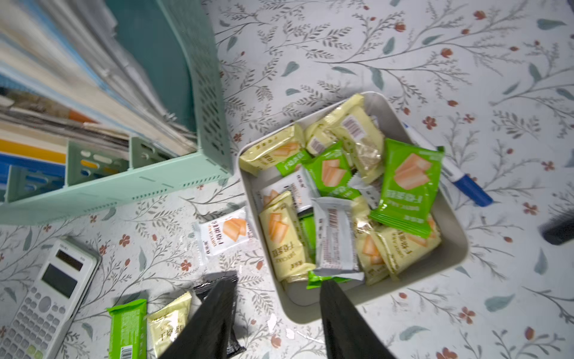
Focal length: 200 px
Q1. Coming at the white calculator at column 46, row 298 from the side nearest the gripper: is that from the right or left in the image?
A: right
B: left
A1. A: right

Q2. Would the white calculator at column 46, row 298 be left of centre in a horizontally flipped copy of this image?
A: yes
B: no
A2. B: no

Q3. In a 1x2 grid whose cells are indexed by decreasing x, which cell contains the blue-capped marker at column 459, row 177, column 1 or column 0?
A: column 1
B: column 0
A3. B: column 0

